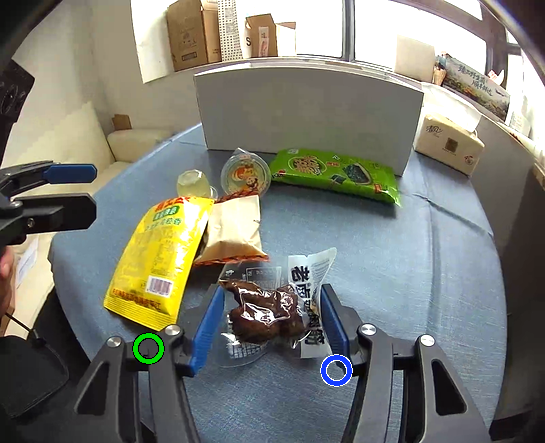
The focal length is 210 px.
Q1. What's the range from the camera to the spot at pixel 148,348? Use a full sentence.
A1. The distance between the camera and the spot at pixel 148,348 comes out to 64 mm.

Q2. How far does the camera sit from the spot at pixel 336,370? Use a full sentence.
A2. The spot at pixel 336,370 sits 103 mm from the camera.

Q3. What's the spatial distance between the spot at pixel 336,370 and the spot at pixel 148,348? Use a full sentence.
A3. From the spot at pixel 336,370 to the spot at pixel 148,348 it is 103 mm.

